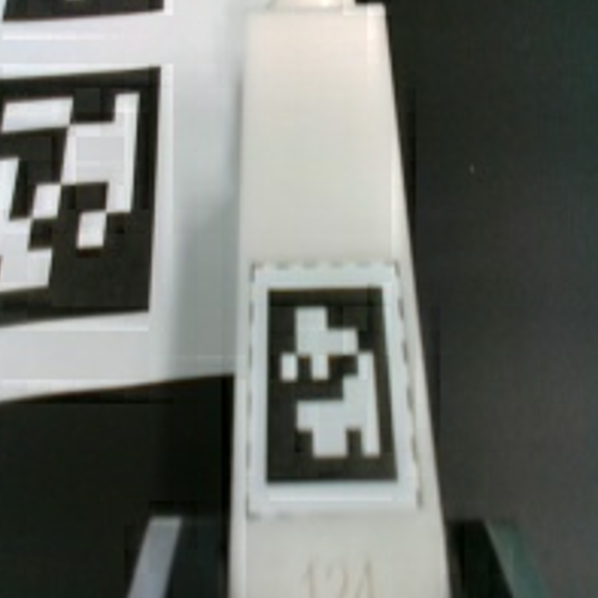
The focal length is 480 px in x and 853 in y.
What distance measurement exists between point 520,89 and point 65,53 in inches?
5.26

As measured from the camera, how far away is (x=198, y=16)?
14.7 centimetres

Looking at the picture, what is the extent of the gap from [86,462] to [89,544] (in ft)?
0.033

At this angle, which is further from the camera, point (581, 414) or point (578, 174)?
point (578, 174)

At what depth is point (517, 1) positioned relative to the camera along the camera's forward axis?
0.158 metres

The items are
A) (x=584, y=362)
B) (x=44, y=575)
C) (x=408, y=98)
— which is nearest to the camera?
(x=44, y=575)

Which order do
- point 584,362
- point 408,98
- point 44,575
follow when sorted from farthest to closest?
point 408,98, point 584,362, point 44,575

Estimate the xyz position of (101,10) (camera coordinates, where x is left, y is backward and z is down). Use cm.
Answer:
(5.9, -14.5, -4.9)

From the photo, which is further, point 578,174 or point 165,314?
point 578,174

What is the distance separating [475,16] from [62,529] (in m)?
0.141

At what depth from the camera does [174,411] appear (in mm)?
104

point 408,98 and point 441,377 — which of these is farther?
point 408,98

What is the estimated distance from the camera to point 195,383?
106mm

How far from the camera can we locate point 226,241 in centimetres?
12.0

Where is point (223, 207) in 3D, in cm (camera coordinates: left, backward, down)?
(1.9, -12.3, -1.3)

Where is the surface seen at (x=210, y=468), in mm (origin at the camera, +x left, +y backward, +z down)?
(18, -100, 20)

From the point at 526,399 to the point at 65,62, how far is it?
0.434 feet

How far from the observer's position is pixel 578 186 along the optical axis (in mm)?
132

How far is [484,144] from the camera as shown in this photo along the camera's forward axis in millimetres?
135

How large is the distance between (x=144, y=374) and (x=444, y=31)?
10.8 centimetres

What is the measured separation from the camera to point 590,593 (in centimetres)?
9.6

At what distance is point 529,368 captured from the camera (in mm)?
112

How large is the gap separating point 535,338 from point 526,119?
0.043 metres
